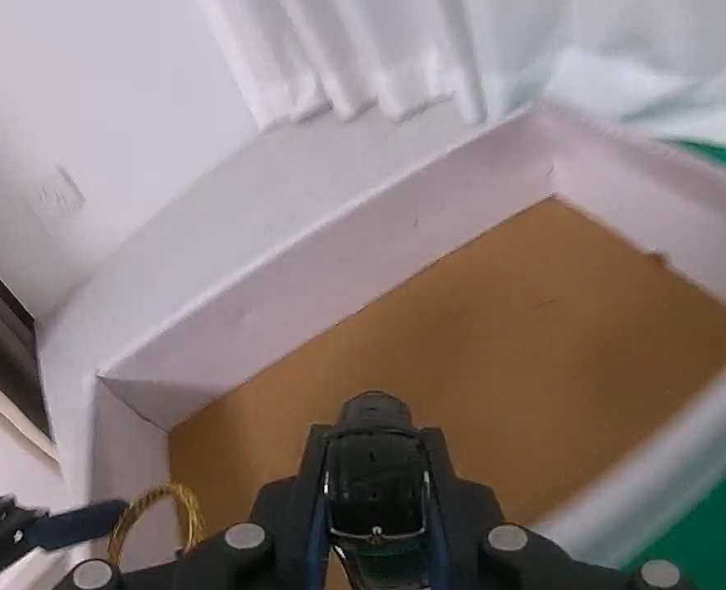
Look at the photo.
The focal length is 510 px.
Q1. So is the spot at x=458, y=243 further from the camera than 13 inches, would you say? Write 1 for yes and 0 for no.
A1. 1

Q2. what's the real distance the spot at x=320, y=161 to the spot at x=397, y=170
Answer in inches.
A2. It comes to 6.9 inches.

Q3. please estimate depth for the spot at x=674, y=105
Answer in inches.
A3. Its depth is about 16.8 inches.

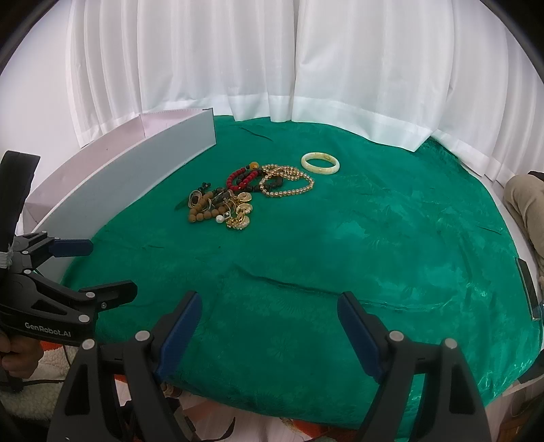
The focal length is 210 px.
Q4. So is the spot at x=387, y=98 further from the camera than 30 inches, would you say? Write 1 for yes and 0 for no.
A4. 0

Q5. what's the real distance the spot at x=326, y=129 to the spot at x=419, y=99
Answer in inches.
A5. It comes to 13.2 inches.

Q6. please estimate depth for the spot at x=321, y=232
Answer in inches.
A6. Its depth is about 10.6 inches.

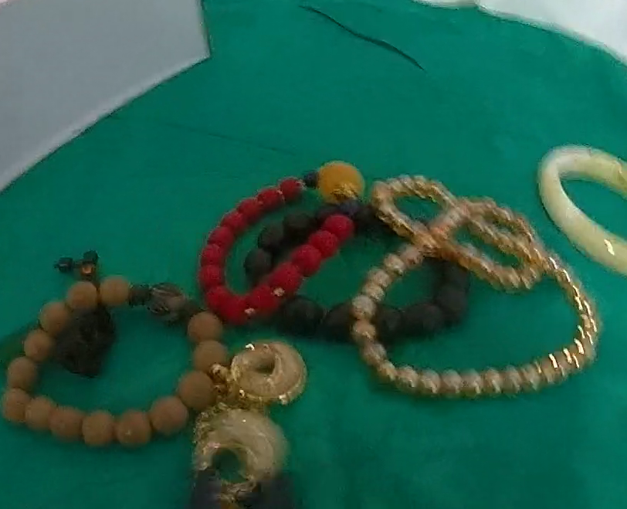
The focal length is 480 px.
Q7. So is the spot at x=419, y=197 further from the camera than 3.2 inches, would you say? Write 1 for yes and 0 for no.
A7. 1

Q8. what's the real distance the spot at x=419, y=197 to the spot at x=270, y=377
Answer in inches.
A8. It comes to 4.2 inches.

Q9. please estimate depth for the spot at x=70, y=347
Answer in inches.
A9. Its depth is about 5.3 inches.

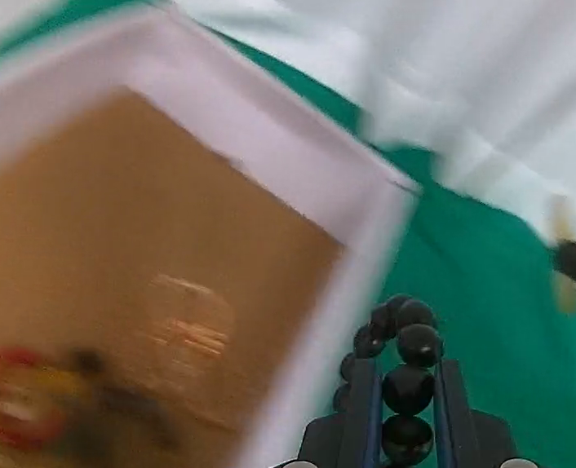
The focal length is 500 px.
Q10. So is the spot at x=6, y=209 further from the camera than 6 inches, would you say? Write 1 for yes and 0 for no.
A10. 1

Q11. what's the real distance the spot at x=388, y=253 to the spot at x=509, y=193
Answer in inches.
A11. It comes to 10.8 inches.

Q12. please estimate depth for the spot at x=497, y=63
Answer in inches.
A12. Its depth is about 23.4 inches.

